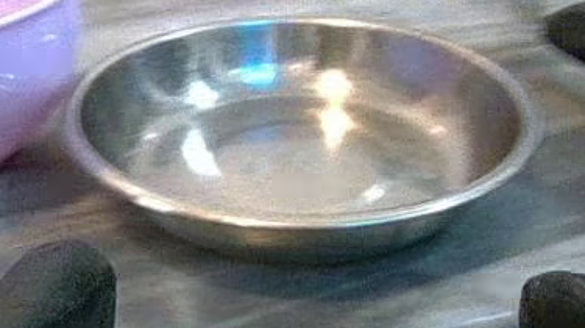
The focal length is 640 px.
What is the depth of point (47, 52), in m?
0.206
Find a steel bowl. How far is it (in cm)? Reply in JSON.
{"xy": [300, 131], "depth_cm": 25.3}
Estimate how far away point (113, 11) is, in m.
0.397
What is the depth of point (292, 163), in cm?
24.0
